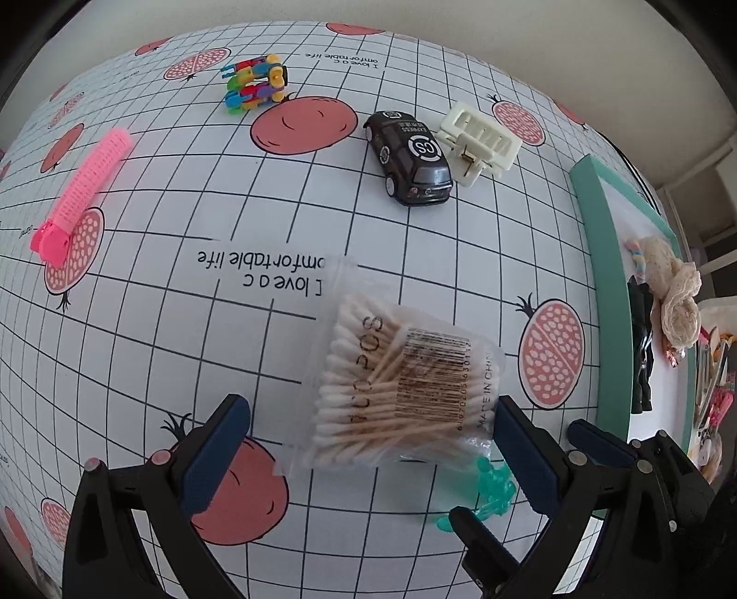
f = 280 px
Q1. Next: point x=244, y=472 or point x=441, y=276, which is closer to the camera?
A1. point x=244, y=472

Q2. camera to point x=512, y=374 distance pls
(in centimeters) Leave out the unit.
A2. 13.4

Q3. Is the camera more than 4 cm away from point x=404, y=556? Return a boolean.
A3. True

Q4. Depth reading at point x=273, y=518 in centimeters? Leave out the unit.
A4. 10.1

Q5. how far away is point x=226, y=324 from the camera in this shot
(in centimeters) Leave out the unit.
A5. 11.5

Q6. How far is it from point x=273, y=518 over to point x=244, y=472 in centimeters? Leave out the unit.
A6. 2.6

